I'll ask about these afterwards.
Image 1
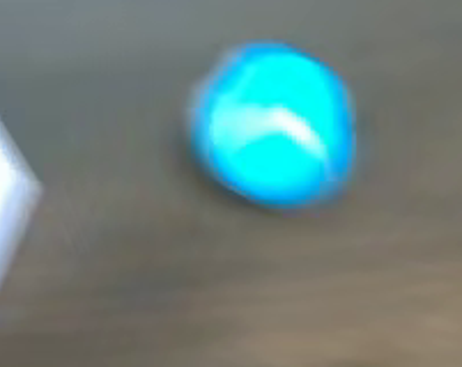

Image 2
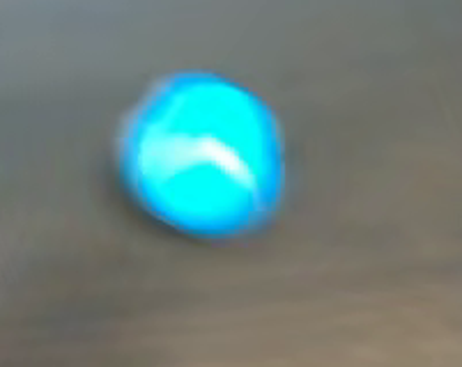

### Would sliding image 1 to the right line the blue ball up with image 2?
No.

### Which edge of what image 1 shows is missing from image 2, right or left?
Left.

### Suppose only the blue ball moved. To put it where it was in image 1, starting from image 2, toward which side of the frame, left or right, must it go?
Right.

